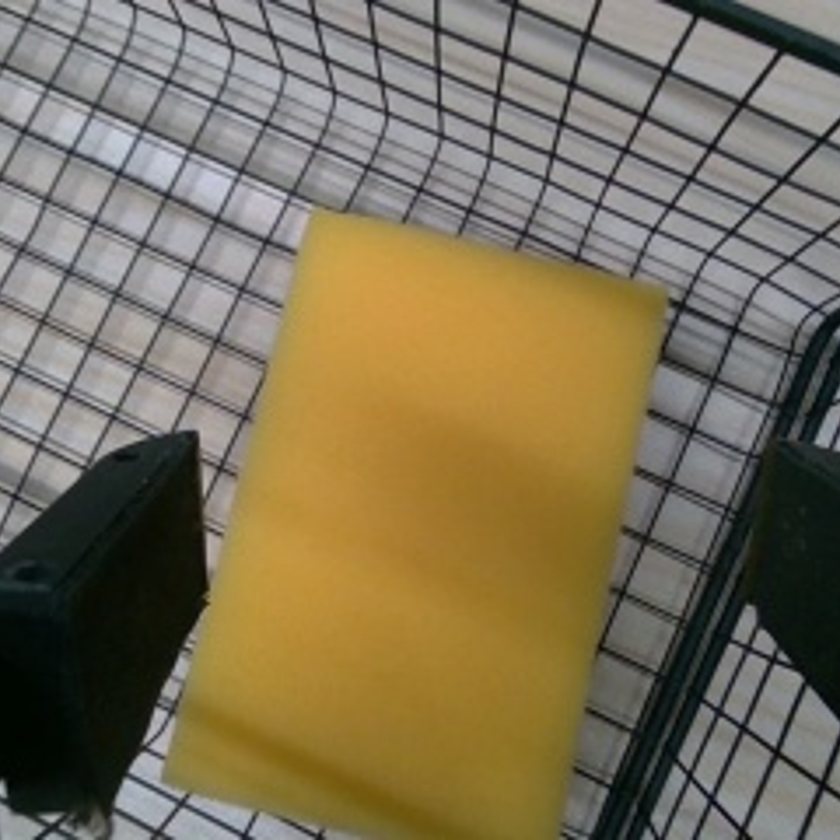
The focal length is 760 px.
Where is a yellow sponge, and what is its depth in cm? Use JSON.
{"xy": [379, 715], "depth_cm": 12.9}
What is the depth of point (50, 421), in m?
0.171
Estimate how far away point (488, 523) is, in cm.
13.2
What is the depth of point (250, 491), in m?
0.135
